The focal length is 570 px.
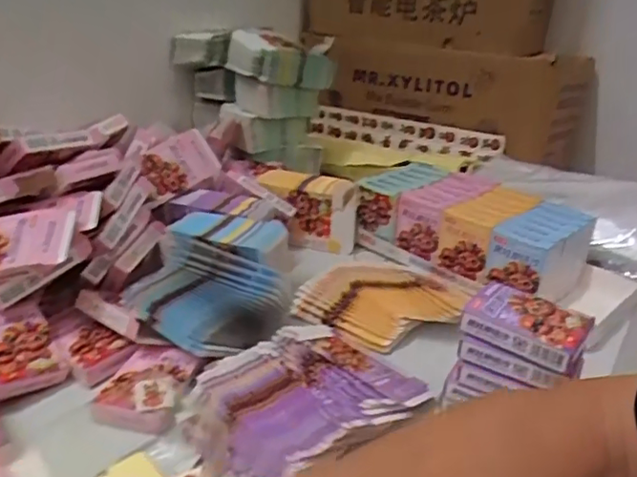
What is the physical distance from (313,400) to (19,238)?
0.319m

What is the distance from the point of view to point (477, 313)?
460mm

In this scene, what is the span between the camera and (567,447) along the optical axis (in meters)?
0.289

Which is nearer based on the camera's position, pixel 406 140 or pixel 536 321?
pixel 536 321

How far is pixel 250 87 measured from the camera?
2.767 ft

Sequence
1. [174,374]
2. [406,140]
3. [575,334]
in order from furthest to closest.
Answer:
[406,140] → [174,374] → [575,334]

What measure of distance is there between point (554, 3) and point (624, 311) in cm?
72.5

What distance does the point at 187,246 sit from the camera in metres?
0.625

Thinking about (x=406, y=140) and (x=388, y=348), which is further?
(x=406, y=140)

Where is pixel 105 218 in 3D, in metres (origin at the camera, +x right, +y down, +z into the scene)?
(-0.226, -0.021, 0.611)

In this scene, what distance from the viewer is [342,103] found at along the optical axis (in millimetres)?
1380

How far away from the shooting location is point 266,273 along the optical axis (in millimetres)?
592

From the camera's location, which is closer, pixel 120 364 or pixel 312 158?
pixel 120 364

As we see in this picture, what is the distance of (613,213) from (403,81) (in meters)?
0.600

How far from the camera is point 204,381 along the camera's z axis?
0.507 meters

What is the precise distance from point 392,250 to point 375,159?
0.465 m

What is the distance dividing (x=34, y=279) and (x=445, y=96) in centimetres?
87.0

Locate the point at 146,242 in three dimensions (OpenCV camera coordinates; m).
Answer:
(-0.210, 0.005, 0.702)

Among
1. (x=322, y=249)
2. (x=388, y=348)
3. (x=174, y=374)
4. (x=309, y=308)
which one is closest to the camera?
(x=174, y=374)

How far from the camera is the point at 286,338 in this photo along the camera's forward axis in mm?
552

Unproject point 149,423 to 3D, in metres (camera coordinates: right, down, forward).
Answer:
(-0.141, 0.154, 0.480)

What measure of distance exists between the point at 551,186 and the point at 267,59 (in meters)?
0.466

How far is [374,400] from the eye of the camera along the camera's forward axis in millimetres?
478
